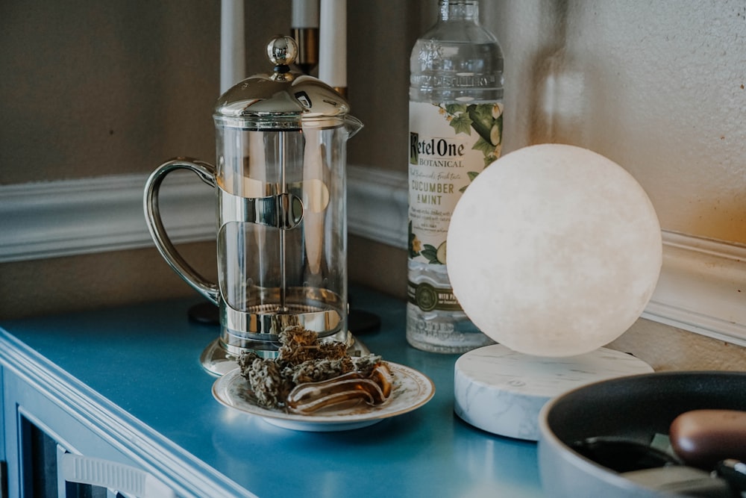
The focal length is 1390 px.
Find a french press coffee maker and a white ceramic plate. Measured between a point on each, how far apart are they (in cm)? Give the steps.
French press coffee maker: pixel (272, 210), depth ~ 100.2 cm
White ceramic plate: pixel (330, 416), depth ~ 86.6 cm
Gap in the image plane ~ 14.1 cm
Depth gap = 100.2 - 86.6 = 13.6 cm
Distance = sqrt(gap in the image plane**2 + depth gap**2) = sqrt(14.1**2 + 13.6**2) = 19.6 cm
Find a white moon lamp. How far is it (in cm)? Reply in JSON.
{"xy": [547, 276], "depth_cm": 85.3}
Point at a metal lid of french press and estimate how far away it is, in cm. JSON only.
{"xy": [280, 97], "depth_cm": 97.6}
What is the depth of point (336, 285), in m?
1.051
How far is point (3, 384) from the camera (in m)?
1.098
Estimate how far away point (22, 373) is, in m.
1.053
